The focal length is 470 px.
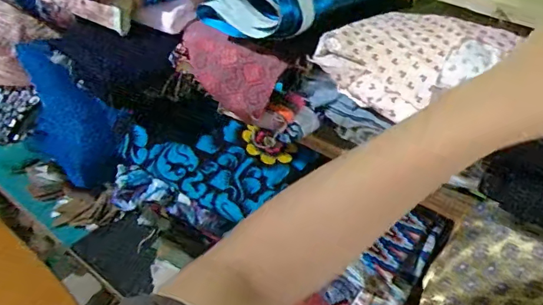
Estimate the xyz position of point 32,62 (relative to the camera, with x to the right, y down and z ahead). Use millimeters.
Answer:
(-406, -154, 809)

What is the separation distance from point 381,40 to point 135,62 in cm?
42.1

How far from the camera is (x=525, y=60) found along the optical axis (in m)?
0.254

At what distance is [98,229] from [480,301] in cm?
90.0

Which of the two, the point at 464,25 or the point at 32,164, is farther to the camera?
the point at 32,164

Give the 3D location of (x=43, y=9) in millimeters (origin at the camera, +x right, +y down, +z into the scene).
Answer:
(-371, -235, 772)

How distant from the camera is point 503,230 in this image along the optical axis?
43.0 centimetres

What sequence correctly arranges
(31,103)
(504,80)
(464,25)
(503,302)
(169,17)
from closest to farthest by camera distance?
(504,80), (503,302), (464,25), (169,17), (31,103)

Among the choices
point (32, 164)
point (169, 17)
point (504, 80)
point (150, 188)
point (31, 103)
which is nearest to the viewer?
point (504, 80)

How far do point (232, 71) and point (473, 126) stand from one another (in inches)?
13.31

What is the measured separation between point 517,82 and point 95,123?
2.744 feet

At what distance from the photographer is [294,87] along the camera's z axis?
0.524m

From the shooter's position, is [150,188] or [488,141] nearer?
[488,141]

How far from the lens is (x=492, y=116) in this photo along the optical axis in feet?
0.847

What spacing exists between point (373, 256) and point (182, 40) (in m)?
0.375

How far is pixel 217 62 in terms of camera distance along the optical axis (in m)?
0.552

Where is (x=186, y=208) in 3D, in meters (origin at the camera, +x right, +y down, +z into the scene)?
(-0.119, 0.079, 0.677)

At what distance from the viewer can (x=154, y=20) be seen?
650 mm

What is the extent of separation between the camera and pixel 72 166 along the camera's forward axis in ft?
3.250

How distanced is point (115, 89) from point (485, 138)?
23.63 inches

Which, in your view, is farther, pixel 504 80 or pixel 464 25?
pixel 464 25

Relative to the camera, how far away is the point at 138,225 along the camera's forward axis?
111.5cm

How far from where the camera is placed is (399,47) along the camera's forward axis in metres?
0.431
